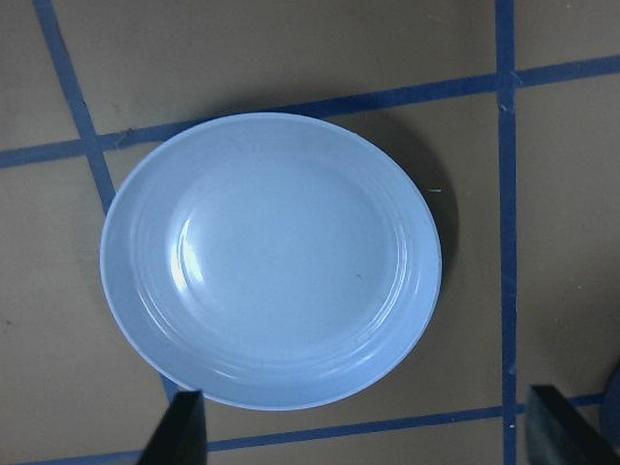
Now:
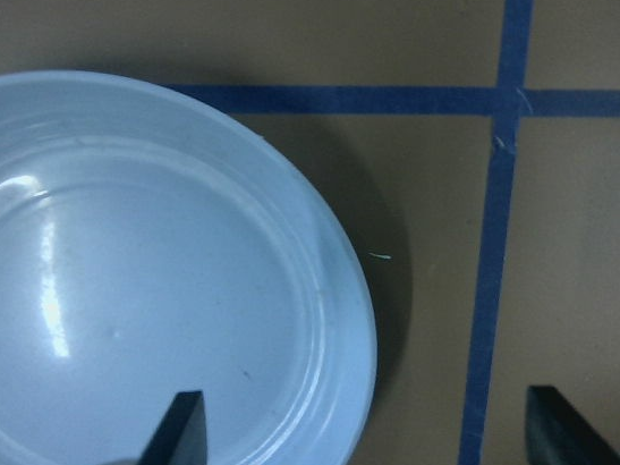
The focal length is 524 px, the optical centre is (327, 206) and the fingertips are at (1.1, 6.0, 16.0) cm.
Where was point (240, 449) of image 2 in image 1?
[360, 322]
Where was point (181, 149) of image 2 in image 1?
[304, 145]
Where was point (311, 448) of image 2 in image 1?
[405, 315]
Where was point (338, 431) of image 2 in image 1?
[421, 302]
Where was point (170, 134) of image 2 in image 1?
[297, 138]
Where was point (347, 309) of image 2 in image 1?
[418, 227]
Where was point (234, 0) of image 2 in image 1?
[322, 48]
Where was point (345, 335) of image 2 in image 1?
[418, 242]
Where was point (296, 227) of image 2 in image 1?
[380, 181]
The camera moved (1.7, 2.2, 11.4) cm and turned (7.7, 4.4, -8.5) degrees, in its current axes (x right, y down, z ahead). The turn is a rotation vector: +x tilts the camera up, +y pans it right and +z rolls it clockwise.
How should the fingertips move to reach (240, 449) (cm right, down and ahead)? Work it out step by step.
Same point in image 1: (360, 322)
Lens distortion: small
With the camera's turn undone = (360, 322) rotated by (-7.7, -4.4, 8.5) degrees = (297, 399)
Parallax in x = 297 − 240 = 57 px
Pixels from centre = 297 − 327 = -30 px
Depth = (focal length × move right − pixels from centre × move ahead) / parallax = (524 × 1.7 − (-30) × 11.4) / 57 = (890.8 − (-342)) / 57 = 1232.8 / 57 = 21.6 cm
Right of the camera = (x − centre x) × depth / focal length = (240 − 327) × 21.6 / 524 = -3.6 cm
Down from the camera = (y − centre y) × depth / focal length = (449 − 206) × 21.6 / 524 = 10.0 cm
From the fingertips = (right, down, depth) − fingertips = (-3.6, 10.0, 21.6) − (1.1, 6.0, 16.0) = (-4.7, 4.0, 5.6) cm
Between the fingers? no
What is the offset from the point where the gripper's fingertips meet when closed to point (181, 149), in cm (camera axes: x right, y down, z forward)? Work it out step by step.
Same point in image 1: (304, 145)
Lens distortion: small
With the camera's turn undone = (304, 145) rotated by (-7.7, -4.4, 8.5) degrees = (268, 210)
Parallax in x = 268 − 181 = 87 px
Pixels from centre = 268 − 327 = -59 px
Depth = (focal length × move right − pixels from centre × move ahead) / parallax = (524 × 1.7 − (-59) × 11.4) / 87 = (890.8 − (-672.6)) / 87 = 1563.4 / 87 = 18.0 cm
Right of the camera = (x − centre x) × depth / focal length = (181 − 327) × 18.0 / 524 = -5.0 cm
Down from the camera = (y − centre y) × depth / focal length = (149 − 206) × 18.0 / 524 = -2.0 cm
From the fingertips = (right, down, depth) − fingertips = (-5.0, -2.0, 18.0) − (1.1, 6.0, 16.0) = (-6.1, -8.0, 2.0) cm
Between the fingers? no
